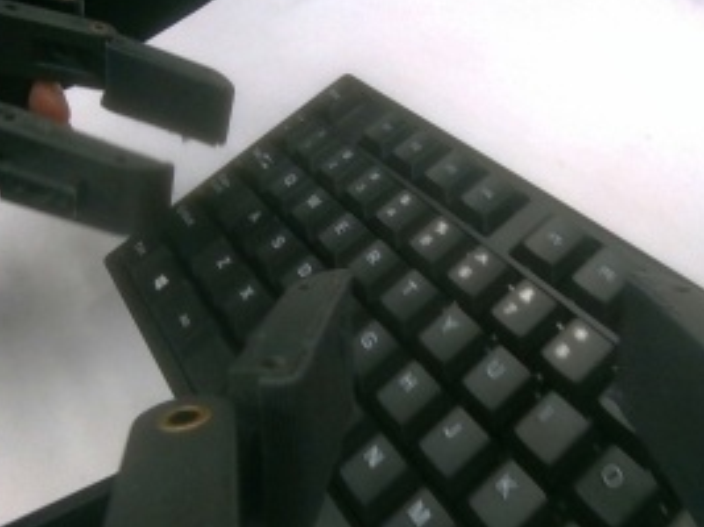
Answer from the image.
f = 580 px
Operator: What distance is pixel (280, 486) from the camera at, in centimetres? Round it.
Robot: Approx. 7 centimetres.
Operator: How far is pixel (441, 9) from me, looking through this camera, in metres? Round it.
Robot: Approx. 0.30 metres.
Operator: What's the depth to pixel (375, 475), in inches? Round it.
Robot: Approx. 6 inches.
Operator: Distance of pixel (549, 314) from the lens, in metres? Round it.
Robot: Approx. 0.15 metres.
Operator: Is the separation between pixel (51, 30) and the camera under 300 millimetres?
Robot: Yep.
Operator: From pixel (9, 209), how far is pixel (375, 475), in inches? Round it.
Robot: Approx. 10 inches.
